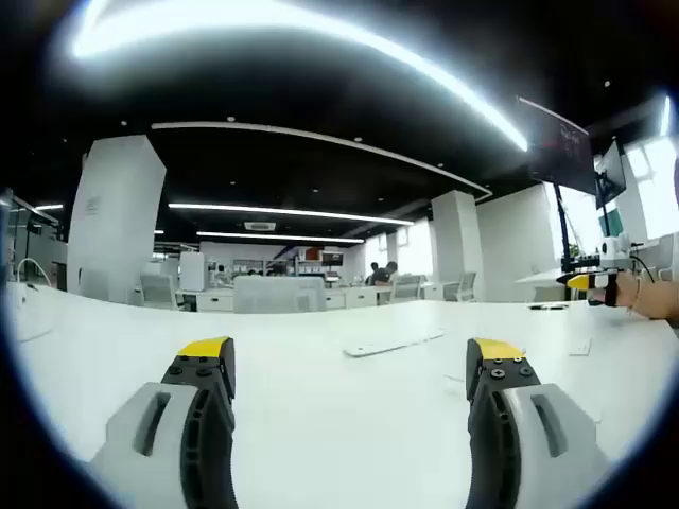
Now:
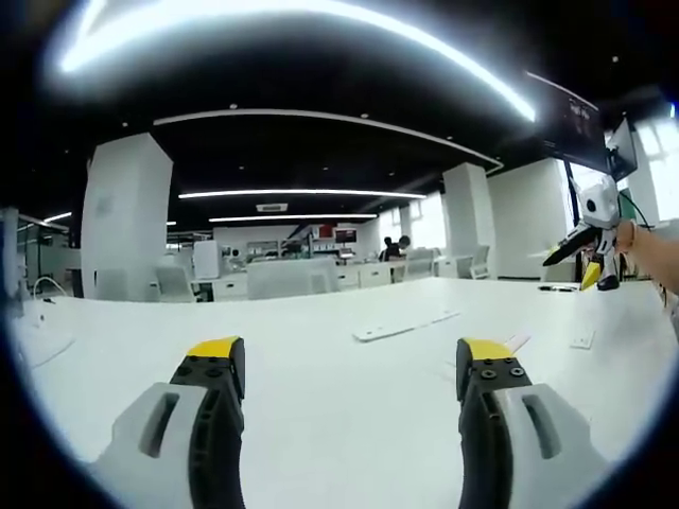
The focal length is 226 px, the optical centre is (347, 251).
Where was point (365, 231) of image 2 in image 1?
[351, 256]
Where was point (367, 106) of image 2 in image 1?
[361, 130]
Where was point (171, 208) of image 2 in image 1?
[160, 216]
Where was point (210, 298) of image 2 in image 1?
[194, 310]
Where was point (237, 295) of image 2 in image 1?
[221, 310]
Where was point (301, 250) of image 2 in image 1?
[287, 271]
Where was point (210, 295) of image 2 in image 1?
[194, 307]
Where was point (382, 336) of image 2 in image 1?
[374, 352]
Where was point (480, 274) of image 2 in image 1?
[466, 299]
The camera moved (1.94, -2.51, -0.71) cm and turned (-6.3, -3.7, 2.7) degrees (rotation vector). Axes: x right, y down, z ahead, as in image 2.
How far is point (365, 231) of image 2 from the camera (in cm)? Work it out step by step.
In image 1: (351, 256)
Lens distortion: small
Without the rotation = (351, 256) rotated by (6.3, 3.7, -2.7) degrees = (365, 231)
Shift in x = 365 - 365 = 0 px, too small to triangulate
Depth ≈ 537.2 cm
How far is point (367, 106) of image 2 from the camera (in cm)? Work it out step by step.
In image 1: (361, 130)
Lens distortion: too large to triangulate
Depth ≈ 232.8 cm
